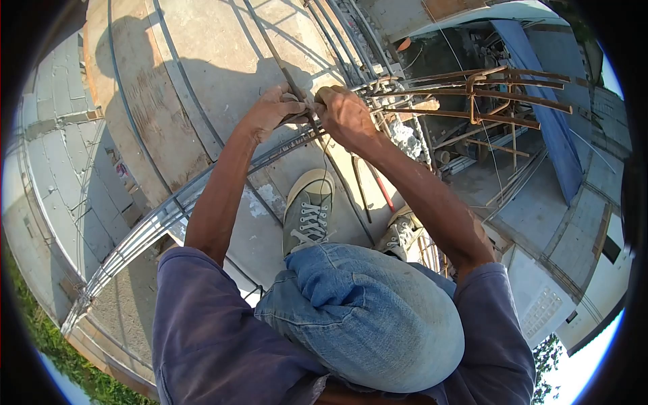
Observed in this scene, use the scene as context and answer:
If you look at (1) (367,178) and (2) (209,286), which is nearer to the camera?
(2) (209,286)

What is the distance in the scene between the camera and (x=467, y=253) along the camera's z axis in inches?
8.85

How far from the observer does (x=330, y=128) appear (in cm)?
29.9

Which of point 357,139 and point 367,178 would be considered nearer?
point 357,139

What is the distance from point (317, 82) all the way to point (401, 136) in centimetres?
24.6

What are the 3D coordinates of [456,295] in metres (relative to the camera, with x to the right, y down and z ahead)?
(0.176, 0.119, 0.210)

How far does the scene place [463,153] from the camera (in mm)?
4764

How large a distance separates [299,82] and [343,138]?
19.9cm

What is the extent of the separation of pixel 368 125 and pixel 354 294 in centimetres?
22.9

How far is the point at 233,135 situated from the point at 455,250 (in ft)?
1.192

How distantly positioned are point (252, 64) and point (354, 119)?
267 mm

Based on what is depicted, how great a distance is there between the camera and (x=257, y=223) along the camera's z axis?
497mm

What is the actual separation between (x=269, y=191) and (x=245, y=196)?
56 millimetres

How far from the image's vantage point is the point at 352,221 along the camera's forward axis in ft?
1.754

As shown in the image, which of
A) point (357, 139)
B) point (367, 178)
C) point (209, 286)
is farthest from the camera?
point (367, 178)

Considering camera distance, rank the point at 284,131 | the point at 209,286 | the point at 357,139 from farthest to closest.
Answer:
the point at 284,131 → the point at 357,139 → the point at 209,286

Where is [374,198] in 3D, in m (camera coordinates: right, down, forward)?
(0.135, -0.016, 0.519)

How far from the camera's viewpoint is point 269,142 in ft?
1.427

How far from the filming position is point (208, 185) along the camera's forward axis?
0.938 ft

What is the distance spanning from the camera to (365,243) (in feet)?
1.807

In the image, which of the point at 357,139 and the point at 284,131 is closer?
the point at 357,139

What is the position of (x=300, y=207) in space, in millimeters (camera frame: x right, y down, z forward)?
(-46, 5, 447)

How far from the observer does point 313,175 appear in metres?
0.429
